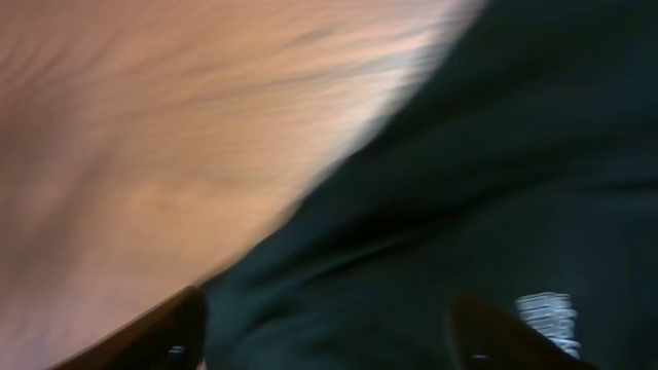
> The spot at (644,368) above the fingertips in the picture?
No.
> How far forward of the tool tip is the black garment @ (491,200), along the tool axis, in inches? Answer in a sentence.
Ignoring sideways offset, the black garment is ahead of the fingertips along the gripper's pointing direction by 5.0 inches.
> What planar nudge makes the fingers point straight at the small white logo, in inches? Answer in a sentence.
In the plane perpendicular to the gripper's axis, the tool must move to align with the small white logo by 5.9 inches right and 4.0 inches down.
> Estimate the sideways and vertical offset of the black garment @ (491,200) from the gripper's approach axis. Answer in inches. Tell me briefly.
It's 4.3 inches right and 1.3 inches down.
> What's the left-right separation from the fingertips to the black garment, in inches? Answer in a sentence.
Centering the tool tip on the black garment calls for a sideways translation of 4.3 inches right.
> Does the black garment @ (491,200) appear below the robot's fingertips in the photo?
No.
